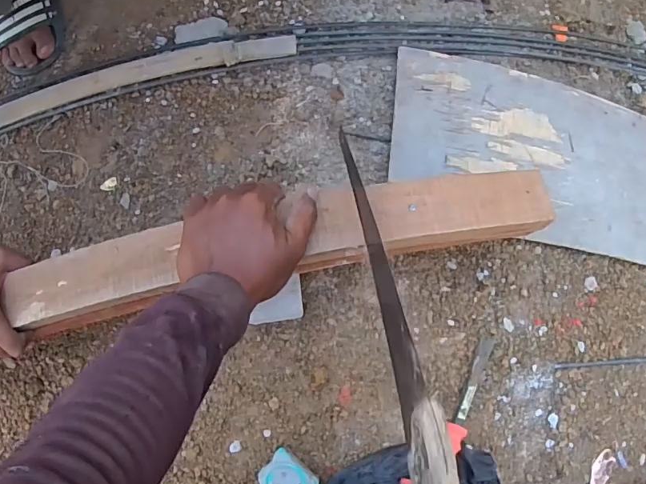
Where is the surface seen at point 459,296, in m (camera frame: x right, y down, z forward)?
(0.177, 0.068, 0.623)

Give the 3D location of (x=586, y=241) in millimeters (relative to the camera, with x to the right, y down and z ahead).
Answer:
(376, -15, 643)

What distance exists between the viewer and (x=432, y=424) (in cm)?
31.6

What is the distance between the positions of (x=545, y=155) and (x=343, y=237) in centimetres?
37.8

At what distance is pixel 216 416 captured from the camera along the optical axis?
0.57 meters

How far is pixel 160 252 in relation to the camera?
44.6 centimetres

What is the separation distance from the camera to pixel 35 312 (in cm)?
42.6

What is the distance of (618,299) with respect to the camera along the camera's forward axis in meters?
0.66

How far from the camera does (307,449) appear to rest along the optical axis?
57.8 centimetres

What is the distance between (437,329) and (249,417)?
265mm

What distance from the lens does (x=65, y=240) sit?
59.7 cm

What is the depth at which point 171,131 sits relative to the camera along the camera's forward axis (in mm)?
634

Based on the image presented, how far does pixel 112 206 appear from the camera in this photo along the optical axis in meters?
0.60

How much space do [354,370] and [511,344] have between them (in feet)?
0.72

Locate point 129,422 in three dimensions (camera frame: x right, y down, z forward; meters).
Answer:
(-0.110, 0.093, 0.245)

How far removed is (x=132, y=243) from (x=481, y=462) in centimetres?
49.3
